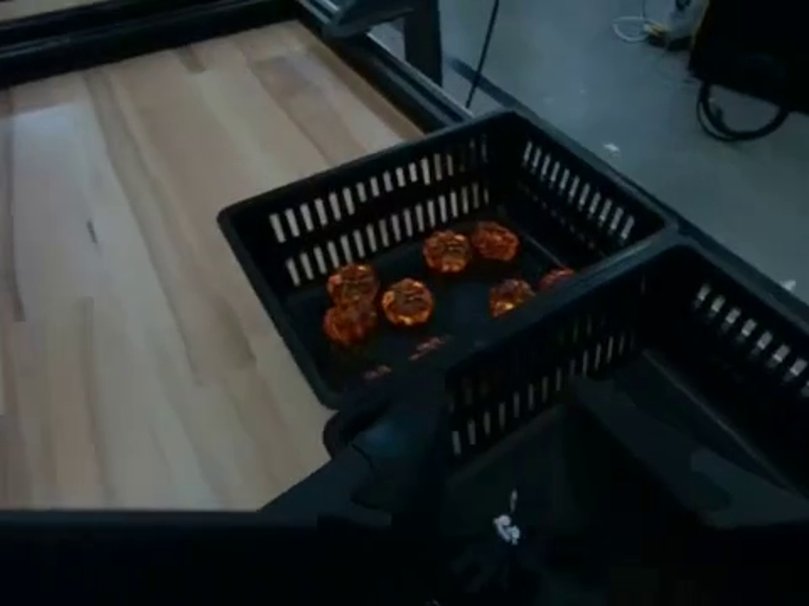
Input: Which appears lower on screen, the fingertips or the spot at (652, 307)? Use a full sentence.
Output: The fingertips are lower in the picture.
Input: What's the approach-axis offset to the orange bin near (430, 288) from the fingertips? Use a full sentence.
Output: Moving straight along its axis, the tool tip reaches the level of the orange bin near (430, 288) after 15.1 centimetres.
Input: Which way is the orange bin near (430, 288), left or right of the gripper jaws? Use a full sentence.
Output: The side of the gripper that the orange bin near (430, 288) is on is the left.
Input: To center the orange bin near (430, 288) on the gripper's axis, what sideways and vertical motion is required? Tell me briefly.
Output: It's 2.1 centimetres left and 2.9 centimetres down.
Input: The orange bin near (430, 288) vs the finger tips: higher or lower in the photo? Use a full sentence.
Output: In the photo, the orange bin near (430, 288) appears higher than the finger tips.
